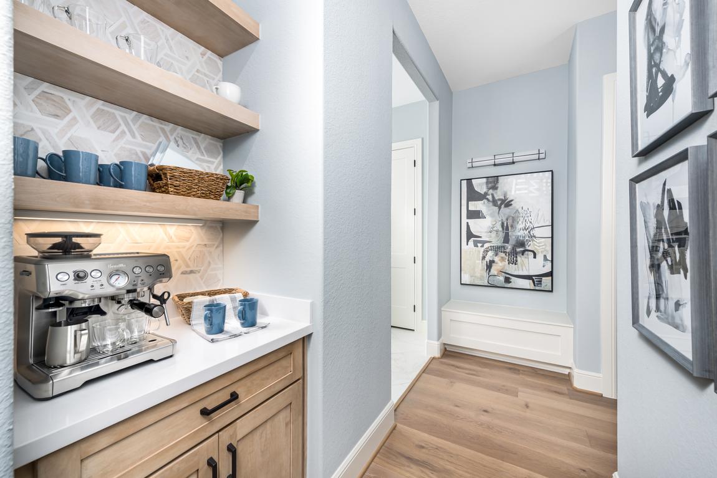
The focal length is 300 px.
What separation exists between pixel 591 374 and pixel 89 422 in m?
2.97

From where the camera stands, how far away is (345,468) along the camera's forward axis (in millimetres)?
1394

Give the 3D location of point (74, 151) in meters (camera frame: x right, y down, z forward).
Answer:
(-0.84, -0.26, 0.89)

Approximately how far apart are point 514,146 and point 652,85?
7.66 ft

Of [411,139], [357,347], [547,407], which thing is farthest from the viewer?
[411,139]

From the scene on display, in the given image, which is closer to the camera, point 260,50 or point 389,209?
point 260,50

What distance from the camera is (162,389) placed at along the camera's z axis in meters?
0.74

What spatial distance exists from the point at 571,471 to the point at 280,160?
2.13 m

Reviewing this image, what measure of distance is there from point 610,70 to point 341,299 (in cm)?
263

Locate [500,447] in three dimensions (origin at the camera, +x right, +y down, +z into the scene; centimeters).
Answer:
(81, 119, 170)

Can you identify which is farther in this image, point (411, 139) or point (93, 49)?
point (411, 139)

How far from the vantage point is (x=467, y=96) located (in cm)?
333

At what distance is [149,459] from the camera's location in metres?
0.74

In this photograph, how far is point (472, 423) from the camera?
192cm

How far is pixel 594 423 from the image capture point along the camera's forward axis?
76.2 inches

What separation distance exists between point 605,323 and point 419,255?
6.26ft

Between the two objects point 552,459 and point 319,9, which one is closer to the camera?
point 319,9

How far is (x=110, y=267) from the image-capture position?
0.83 m

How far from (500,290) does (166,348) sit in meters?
3.05

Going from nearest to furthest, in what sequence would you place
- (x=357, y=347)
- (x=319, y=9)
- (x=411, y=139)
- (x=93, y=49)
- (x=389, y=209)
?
(x=93, y=49) < (x=319, y=9) < (x=357, y=347) < (x=389, y=209) < (x=411, y=139)

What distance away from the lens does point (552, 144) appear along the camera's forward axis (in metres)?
2.91

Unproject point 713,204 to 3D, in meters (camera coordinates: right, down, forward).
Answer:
(0.75, -0.07, 0.63)

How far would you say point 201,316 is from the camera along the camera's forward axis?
1188 millimetres
